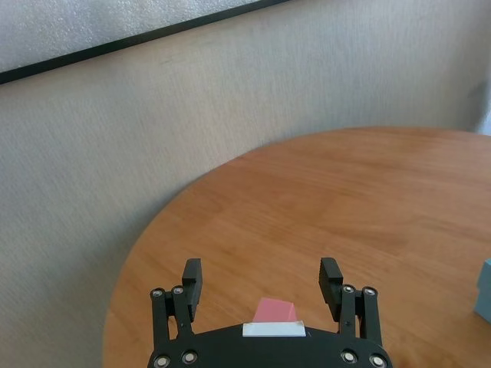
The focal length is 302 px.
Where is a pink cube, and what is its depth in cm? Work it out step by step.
Pixel: (276, 310)
Edge pixels: (256, 309), (294, 309)
Size in the image = 294 - 256 = 38 px
Actual size ≈ 3.3 cm
Distance from the camera = focal length * actual size / size in the image = 302 * 3.3 / 38 = 26.2 cm
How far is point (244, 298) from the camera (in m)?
0.31
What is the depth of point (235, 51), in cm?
51.2
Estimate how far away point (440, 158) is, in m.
0.44
